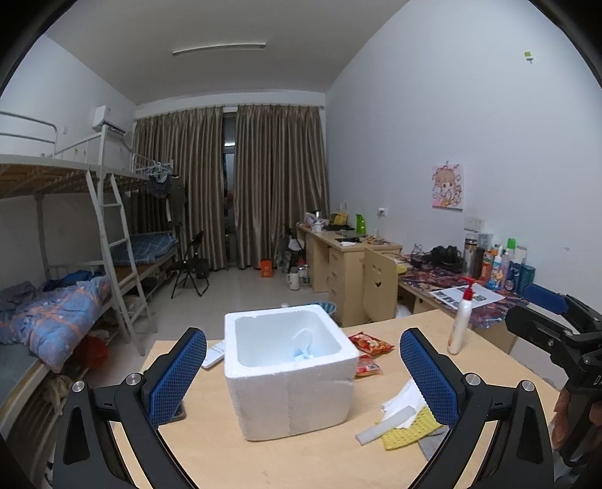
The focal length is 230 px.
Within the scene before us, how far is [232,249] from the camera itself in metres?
3.83

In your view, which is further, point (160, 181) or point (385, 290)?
point (160, 181)

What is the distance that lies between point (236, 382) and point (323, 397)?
127 mm

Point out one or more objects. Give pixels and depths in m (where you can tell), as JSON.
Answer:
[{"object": "wooden table", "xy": [211, 451]}, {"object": "light blue face mask", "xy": [303, 348], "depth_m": 0.438}, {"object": "white remote", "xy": [215, 354], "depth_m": 0.493}, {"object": "white foam box", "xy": [290, 371], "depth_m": 0.259}]

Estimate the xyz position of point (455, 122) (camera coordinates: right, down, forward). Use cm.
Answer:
(100.3, -91.4, 107.2)

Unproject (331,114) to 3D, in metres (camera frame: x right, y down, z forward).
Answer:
(0.461, -2.354, 3.164)

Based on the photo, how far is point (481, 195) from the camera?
39.88 inches

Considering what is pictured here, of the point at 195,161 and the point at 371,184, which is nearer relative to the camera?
the point at 371,184

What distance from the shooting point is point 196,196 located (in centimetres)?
329.1

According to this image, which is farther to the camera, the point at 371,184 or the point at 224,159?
the point at 224,159

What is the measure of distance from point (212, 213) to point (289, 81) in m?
2.51

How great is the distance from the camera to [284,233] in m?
3.55

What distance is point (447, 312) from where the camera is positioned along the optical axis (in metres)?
0.73

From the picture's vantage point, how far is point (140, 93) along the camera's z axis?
2289 millimetres

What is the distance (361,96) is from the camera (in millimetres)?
2193

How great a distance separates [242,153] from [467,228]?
3248 mm

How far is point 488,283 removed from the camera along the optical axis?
0.91 meters

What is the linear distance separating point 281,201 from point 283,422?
352.4cm
